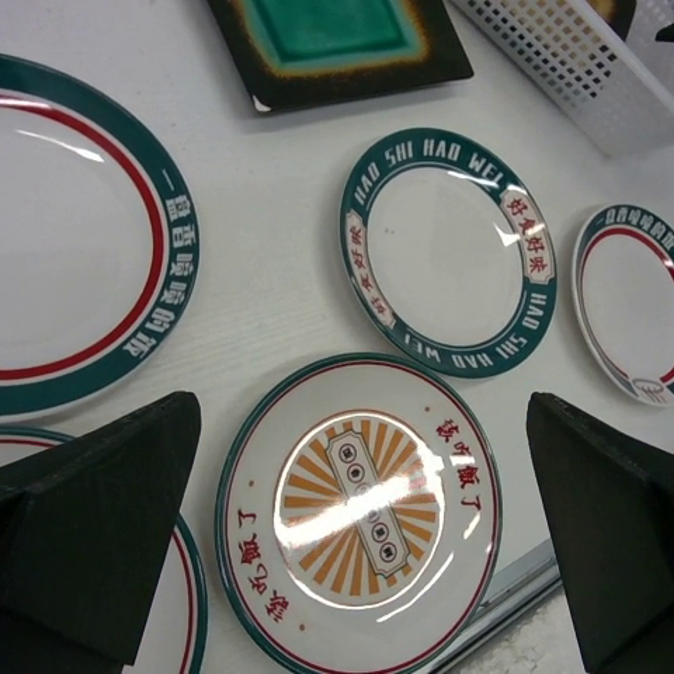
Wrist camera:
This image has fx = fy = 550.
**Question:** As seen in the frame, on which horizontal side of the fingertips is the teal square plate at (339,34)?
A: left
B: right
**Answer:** A

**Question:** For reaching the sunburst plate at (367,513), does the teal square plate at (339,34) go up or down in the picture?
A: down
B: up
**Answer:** A

